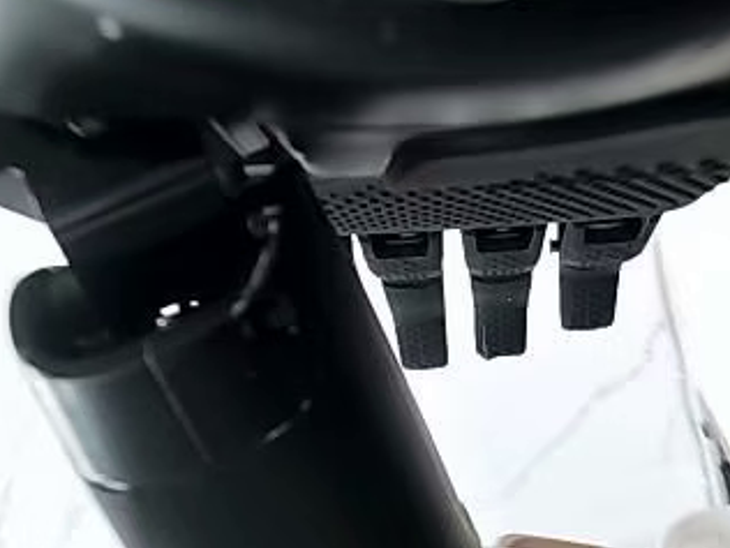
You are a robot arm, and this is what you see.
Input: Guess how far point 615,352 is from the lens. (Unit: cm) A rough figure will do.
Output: It's roughly 89 cm from the lens.
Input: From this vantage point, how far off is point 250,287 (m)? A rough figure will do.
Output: It's roughly 0.06 m from the lens.
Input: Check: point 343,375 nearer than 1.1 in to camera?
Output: no
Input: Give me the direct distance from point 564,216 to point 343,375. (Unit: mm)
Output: It comes to 37 mm.
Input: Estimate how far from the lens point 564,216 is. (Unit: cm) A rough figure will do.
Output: It's roughly 9 cm from the lens.
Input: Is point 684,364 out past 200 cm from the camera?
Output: no
